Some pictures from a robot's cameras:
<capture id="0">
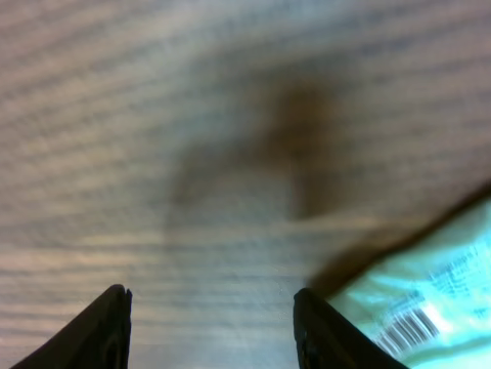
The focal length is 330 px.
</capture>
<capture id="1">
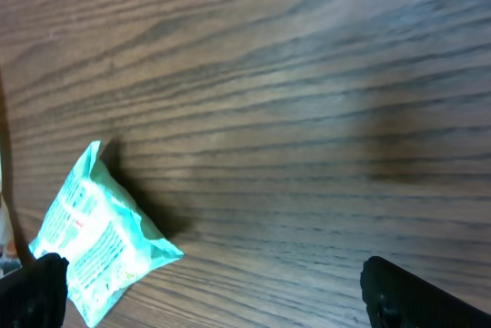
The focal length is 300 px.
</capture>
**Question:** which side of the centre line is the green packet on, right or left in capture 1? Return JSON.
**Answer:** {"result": "left"}

